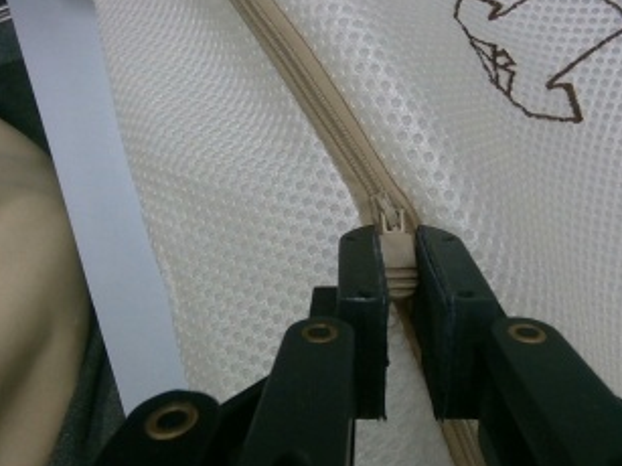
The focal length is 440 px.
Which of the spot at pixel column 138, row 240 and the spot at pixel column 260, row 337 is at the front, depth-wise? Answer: the spot at pixel column 260, row 337
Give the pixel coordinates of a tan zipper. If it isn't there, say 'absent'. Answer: column 321, row 104
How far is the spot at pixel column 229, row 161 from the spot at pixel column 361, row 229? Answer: approximately 5.1 centimeters
